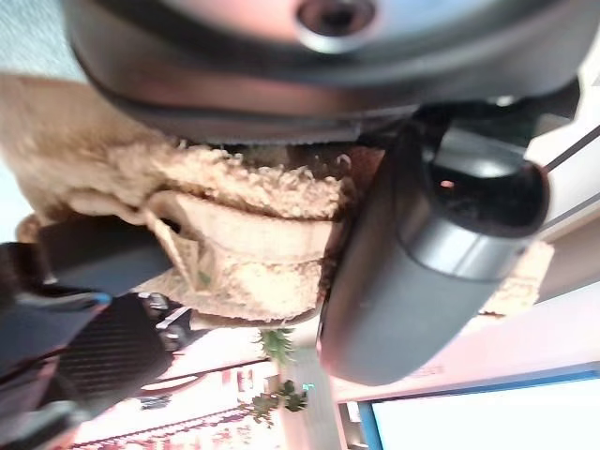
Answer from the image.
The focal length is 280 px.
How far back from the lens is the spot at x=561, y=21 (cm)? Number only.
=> 3.7
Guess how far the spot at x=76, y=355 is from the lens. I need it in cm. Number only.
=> 15.3
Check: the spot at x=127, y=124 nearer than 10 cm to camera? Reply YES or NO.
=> YES.
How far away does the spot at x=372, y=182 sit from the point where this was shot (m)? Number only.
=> 0.074
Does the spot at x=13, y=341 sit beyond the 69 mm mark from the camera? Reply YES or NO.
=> YES.
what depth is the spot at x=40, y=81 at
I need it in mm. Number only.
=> 86
